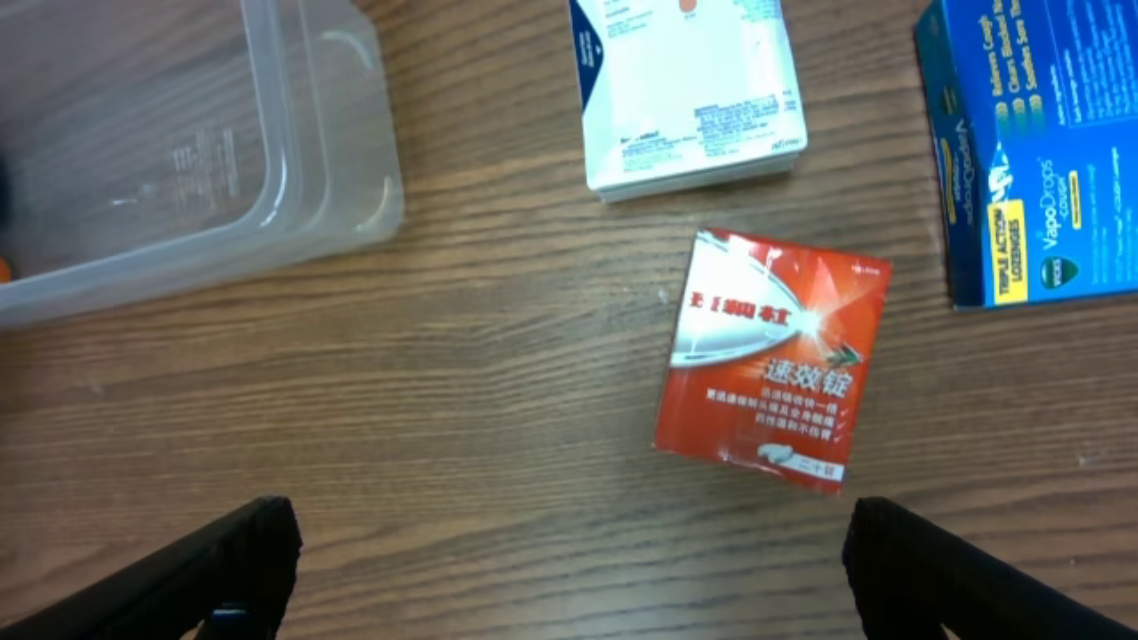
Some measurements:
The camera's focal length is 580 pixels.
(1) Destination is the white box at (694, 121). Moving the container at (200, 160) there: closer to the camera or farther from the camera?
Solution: closer
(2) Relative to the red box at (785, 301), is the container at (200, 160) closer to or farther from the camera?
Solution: farther
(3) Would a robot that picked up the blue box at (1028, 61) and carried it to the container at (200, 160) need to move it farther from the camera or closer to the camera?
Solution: farther
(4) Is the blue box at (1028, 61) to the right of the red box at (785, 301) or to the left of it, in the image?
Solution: right
